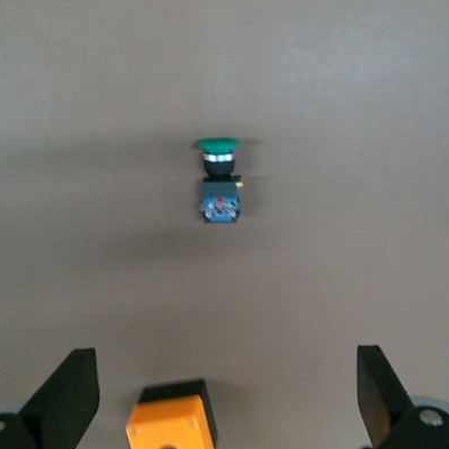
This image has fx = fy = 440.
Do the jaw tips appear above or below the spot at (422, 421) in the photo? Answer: above
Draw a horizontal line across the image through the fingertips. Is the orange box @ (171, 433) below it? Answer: yes
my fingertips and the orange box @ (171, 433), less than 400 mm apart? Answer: yes
